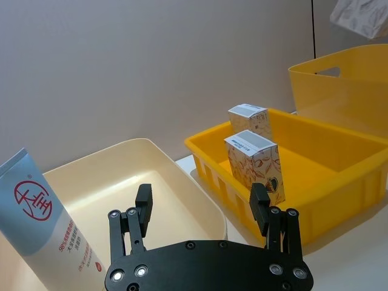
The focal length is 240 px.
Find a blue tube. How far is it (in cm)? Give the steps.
Position in the image: (42, 221)
Opposite edges: (15, 250), (68, 215)
Apparent size = √((68 - 15)² + (250 - 215)²) = 64 px
Physical size ≈ 5.2 cm
Depth = focal length × physical size / apparent size = 240 × 5.2 / 64 = 19.5 cm
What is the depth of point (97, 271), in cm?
23.4
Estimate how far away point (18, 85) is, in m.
0.37
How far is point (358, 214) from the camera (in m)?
0.27
